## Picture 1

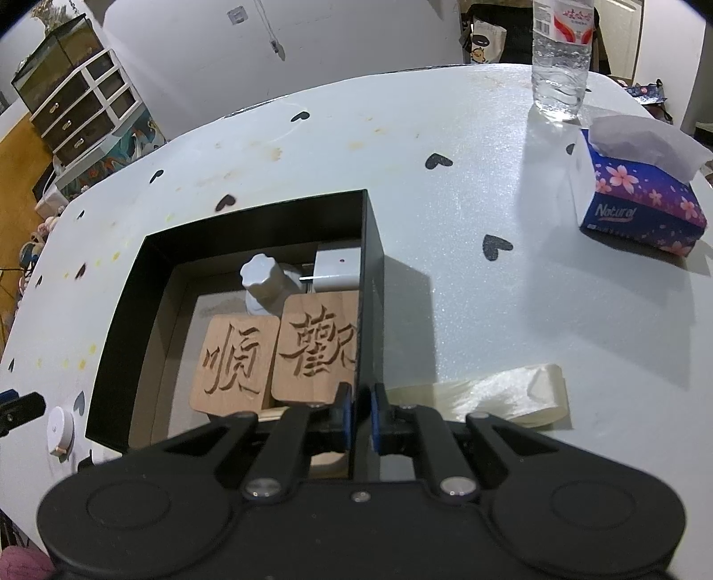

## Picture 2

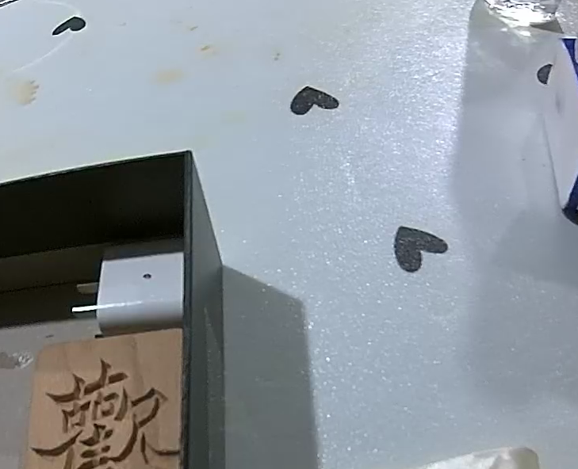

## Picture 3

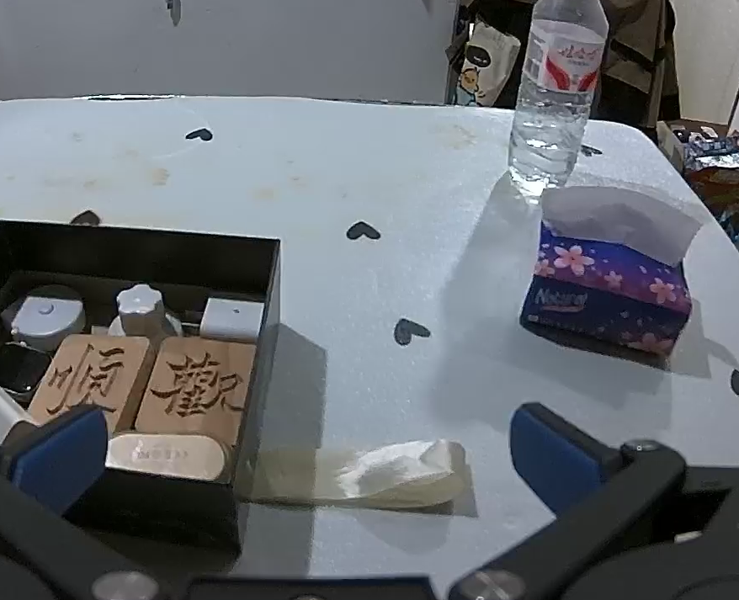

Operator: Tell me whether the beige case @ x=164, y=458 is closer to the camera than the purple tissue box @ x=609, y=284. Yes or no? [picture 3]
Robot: Yes
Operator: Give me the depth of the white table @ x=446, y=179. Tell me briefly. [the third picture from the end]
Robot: Close to 11.1 in.
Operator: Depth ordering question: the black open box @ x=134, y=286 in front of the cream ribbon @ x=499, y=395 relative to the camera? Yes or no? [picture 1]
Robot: No
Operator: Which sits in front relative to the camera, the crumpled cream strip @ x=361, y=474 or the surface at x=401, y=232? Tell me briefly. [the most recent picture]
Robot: the crumpled cream strip @ x=361, y=474
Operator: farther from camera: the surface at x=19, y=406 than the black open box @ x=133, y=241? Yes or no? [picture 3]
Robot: No
